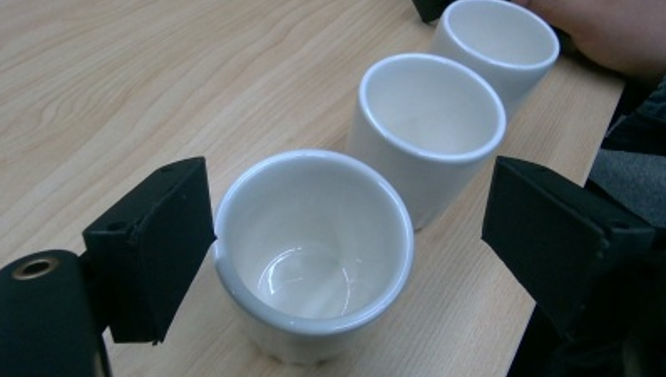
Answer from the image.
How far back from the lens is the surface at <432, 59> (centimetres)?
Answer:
16.8 cm.
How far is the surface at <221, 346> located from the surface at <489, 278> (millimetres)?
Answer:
135 mm.
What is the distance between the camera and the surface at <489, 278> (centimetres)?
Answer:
18.8 cm.
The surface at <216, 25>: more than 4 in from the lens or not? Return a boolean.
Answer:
True
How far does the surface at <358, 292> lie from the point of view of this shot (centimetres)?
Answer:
16.0 cm.
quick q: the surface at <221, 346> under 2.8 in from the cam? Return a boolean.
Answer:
False
